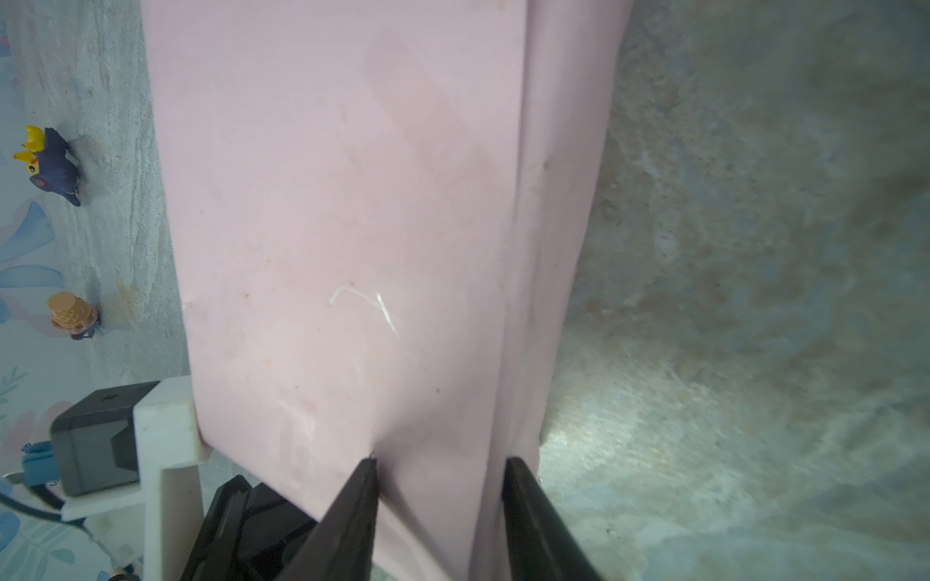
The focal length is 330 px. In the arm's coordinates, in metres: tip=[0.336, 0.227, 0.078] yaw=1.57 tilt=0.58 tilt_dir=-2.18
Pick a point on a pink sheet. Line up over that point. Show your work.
Pink sheet: at (382, 140)
Going straight down, the gripper lands at: (446, 476)
Offset right in the image: about -0.008 m
Offset up in the image: about 0.084 m
Image right, in the arm's axes = (cos(yaw), sin(yaw)) = (cos(1.57), sin(1.57)) = (0.001, 1.000)
Image up, in the arm's axes = (-sin(yaw), cos(yaw)) = (-1.000, 0.001)
Move = offset right * image right + offset up * image up = -0.008 * (0.001, 1.000) + 0.084 * (-1.000, 0.001) = (-0.084, -0.008) m
Target = tip + move = (0.336, 0.227) + (-0.084, -0.008) = (0.252, 0.219) m
Distance to move = sqrt((-0.084)^2 + (-0.008)^2) = 0.084 m
Already lined up (within 0.02 m)? 0.084 >= 0.02, so no
